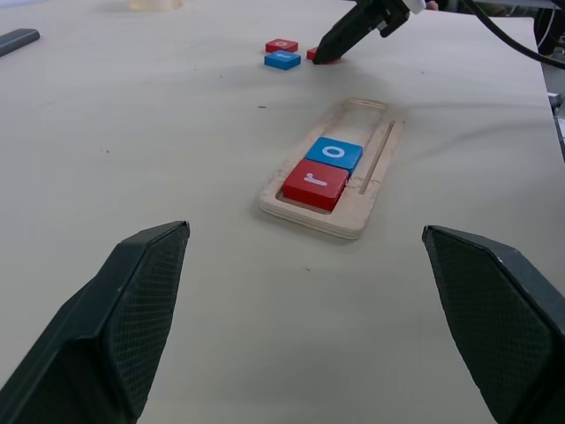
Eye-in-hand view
1. Which one's nearer, the point at <535, 177> or the point at <469, 343>? Use a full sentence.
Of the two, the point at <535, 177> and the point at <469, 343>, the one nearest the camera is the point at <469, 343>.
2. Which one's nearer, the point at <317, 180> or the point at <440, 268>? Use a full sentence.
Of the two, the point at <317, 180> and the point at <440, 268>, the one nearest the camera is the point at <440, 268>.
3. Which one's nearer, the point at <475, 166> or the point at <454, 210>? Use a full sentence.
Of the two, the point at <475, 166> and the point at <454, 210>, the one nearest the camera is the point at <454, 210>.
4. the depth at the point at <100, 370>? Use a full sentence.
The point at <100, 370> has a depth from the camera of 0.059 m.
5. Work out how far the point at <440, 268> is from the point at <469, 343>. Use a full sentence.
The direct distance between the point at <440, 268> and the point at <469, 343> works out to 0.022 m.
6. Measure the straight-line distance from the point at <317, 180> to the point at <454, 210>. Use a full sentence.
The distance of the point at <317, 180> from the point at <454, 210> is about 0.085 m.
